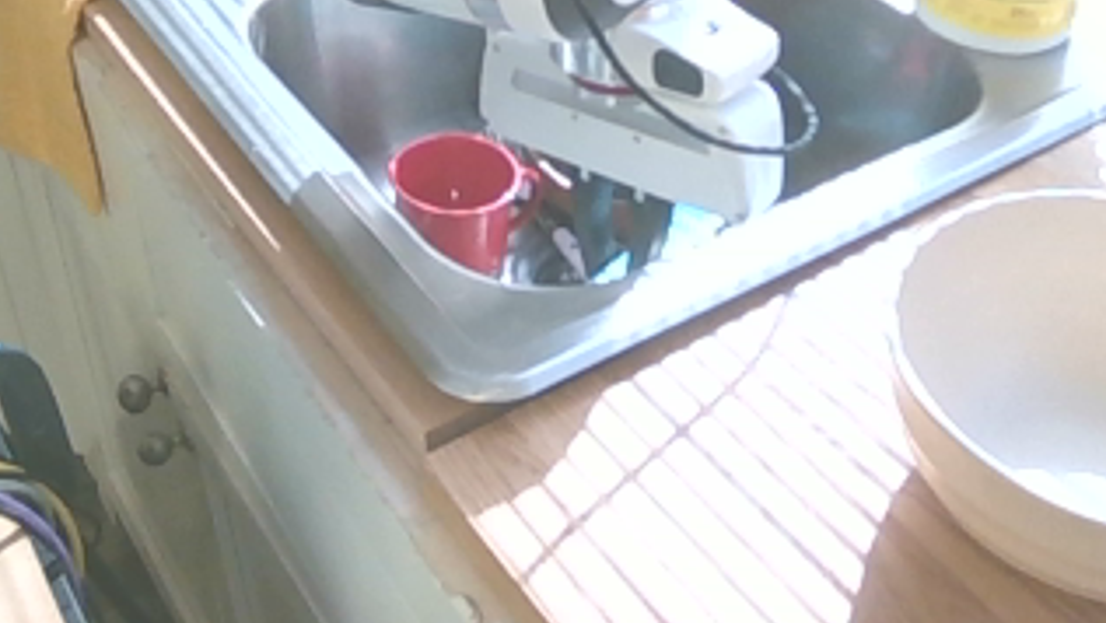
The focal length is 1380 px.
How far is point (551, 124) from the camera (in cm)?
83.5
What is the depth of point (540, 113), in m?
0.837
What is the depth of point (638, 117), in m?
0.788
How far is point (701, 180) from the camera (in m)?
0.772
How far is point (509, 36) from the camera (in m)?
0.828
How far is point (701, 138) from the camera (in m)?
0.763
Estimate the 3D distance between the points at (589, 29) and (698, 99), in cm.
9.8
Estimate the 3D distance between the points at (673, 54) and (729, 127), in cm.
5.0
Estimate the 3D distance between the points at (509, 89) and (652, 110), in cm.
10.7
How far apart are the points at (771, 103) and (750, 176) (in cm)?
4.2
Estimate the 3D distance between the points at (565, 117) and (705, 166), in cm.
9.9
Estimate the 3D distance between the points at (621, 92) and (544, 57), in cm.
6.3
